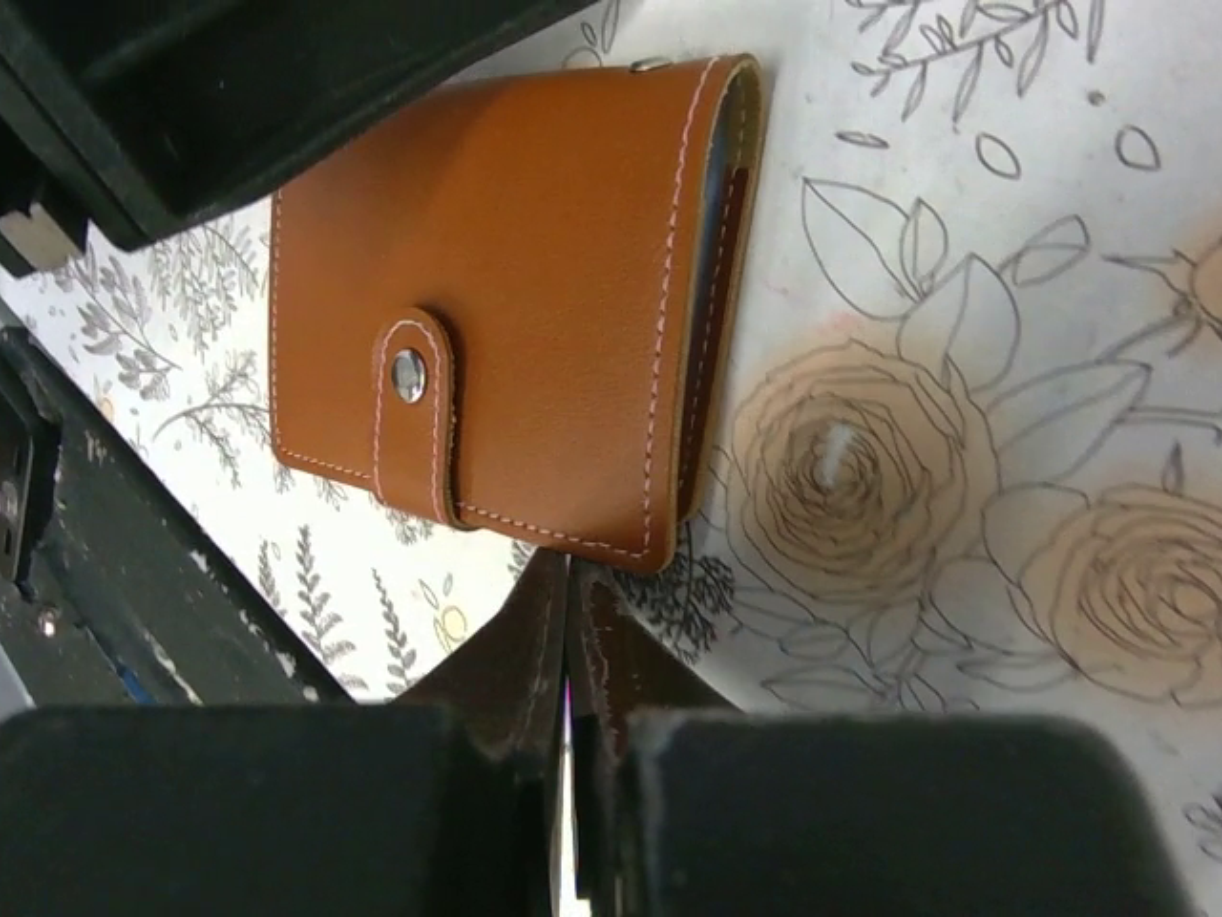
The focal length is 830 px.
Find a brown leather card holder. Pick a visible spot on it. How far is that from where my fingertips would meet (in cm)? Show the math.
Where the fingertips would meet: pixel (570, 569), depth ~ 14.9 cm
Brown leather card holder: pixel (508, 239), depth ~ 13.6 cm
Forward = object depth - fingertip depth = 13.6 - 14.9 = -1.3 cm
Right of the fingertips ~ -1.0 cm
Down from the fingertips ~ -5.6 cm
Total distance = sqrt(forward**2 + right**2 + down**2) = sqrt((-1.3)**2 + (-1.0)**2 + (-5.6)**2) = 5.8 cm
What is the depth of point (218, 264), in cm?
22.8
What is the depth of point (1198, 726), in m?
0.097
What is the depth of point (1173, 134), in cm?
9.6
